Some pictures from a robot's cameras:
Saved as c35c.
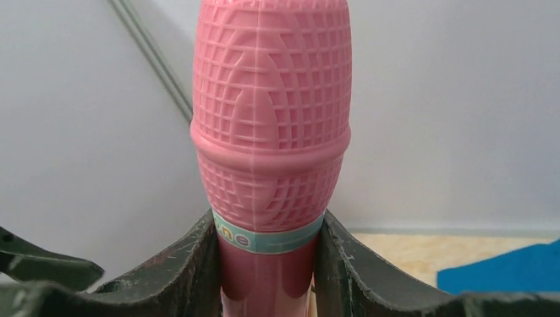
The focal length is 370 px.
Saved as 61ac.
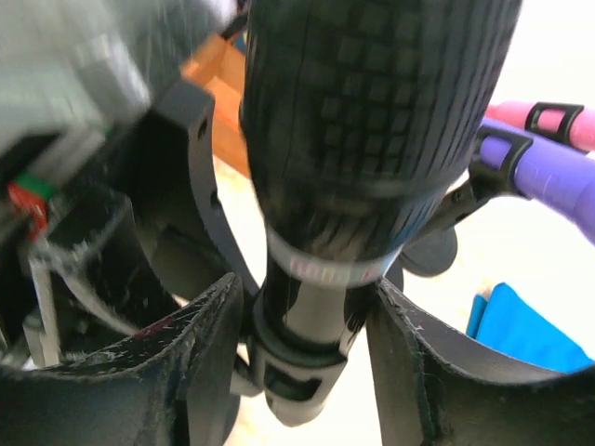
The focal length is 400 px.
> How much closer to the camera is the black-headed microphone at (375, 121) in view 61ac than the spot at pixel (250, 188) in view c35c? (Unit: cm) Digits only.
3.6
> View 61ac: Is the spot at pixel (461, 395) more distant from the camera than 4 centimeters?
Yes.
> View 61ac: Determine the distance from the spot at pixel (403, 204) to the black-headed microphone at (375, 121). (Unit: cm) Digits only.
1.9
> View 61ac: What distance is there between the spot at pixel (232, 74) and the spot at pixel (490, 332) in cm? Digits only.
39.8
